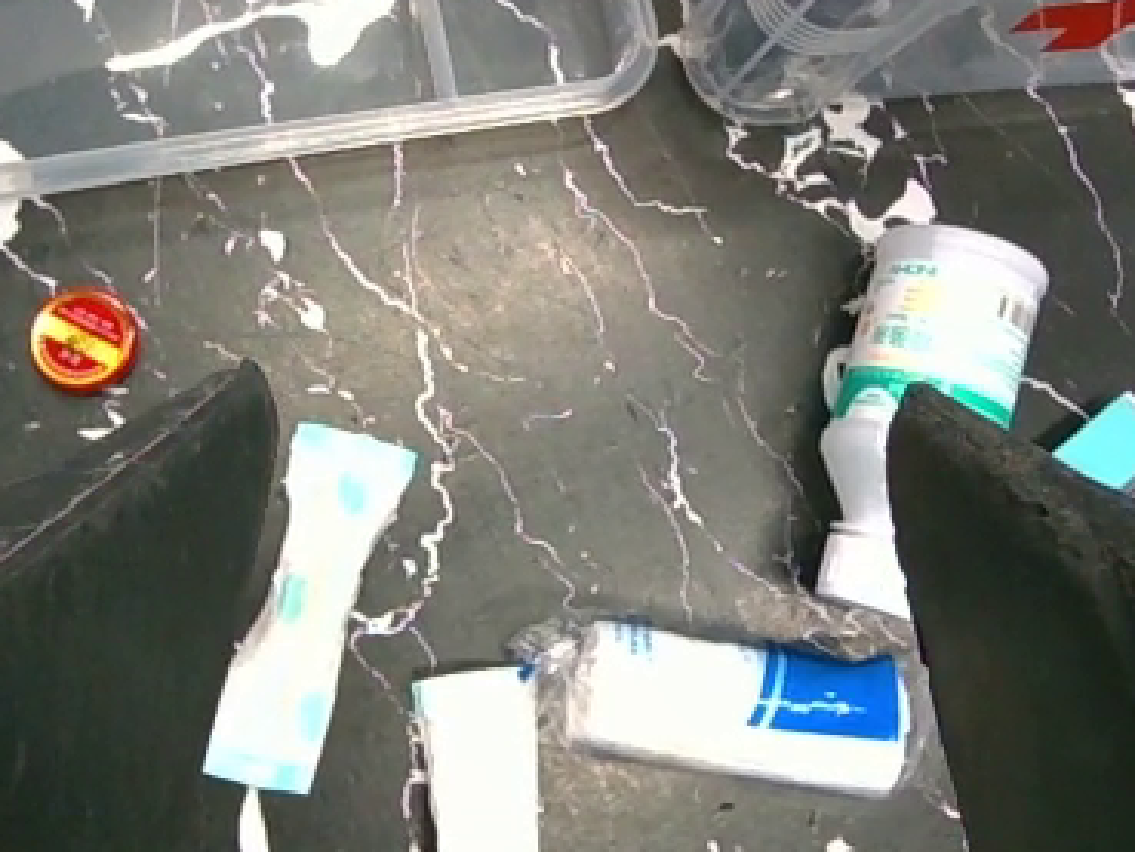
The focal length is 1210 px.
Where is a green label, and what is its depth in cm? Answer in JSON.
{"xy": [933, 318], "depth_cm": 30.6}
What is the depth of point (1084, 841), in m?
0.089
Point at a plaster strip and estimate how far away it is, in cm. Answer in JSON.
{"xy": [318, 558], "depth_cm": 29.8}
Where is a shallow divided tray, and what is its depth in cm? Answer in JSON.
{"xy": [244, 143], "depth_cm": 30.0}
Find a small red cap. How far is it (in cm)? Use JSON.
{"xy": [87, 333], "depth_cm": 29.8}
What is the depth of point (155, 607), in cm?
11.2
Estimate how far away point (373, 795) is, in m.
0.297
